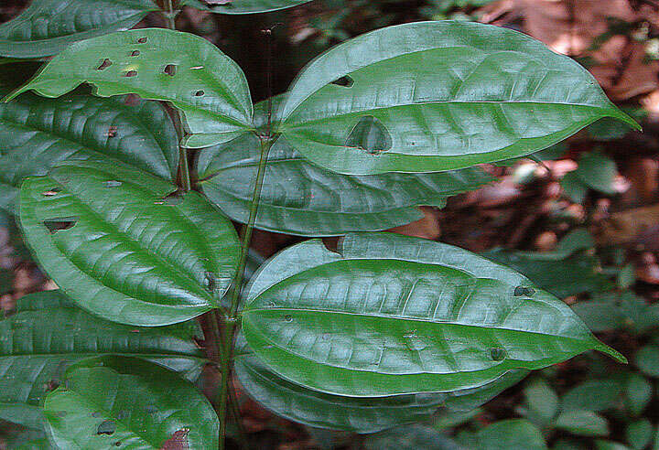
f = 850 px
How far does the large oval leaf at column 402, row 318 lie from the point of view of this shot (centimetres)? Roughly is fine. I'd say 35 cm.
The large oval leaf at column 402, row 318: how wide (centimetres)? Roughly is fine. 6 cm
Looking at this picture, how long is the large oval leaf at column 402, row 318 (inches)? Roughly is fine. Best guess, 6 in.
